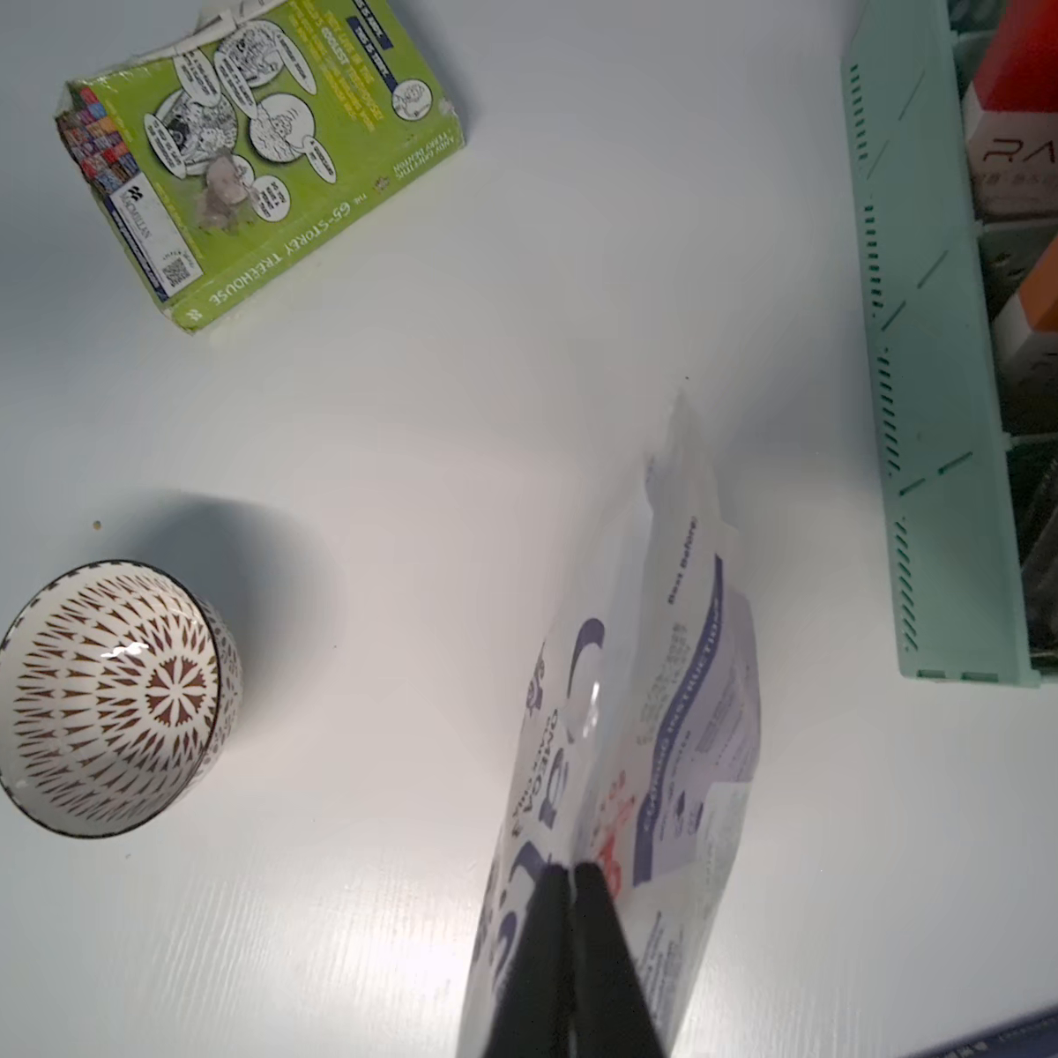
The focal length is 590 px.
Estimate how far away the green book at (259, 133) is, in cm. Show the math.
Physical size ≈ 18.7 cm
Edges: (111, 219), (412, 46)
Apparent size = √((412 - 111)² + (219 - 46)²) = 347 px
Distance from the camera = focal length · physical size / apparent size = 590 · 18.7 / 347 = 31.8 cm
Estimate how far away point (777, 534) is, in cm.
30.7
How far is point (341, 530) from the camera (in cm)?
32.6
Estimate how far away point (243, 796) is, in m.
0.31
